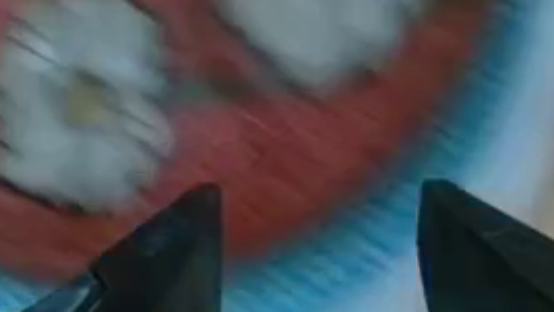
What is the distance between the camera and point <342, 244> in centimetres?
Point <342, 244> sits about 16.0 cm away.

Compute the depth of point <422, 15> in camera coordinates. Answer in centimetres.
15.3 cm, roughly.

Which object, point <505, 232> or point <373, 79>, has more distance to the camera?
Point <373, 79> sits farther back.

Let me know the depth of point <470, 300>. Answer in centimetres.
It's 8.8 cm away.

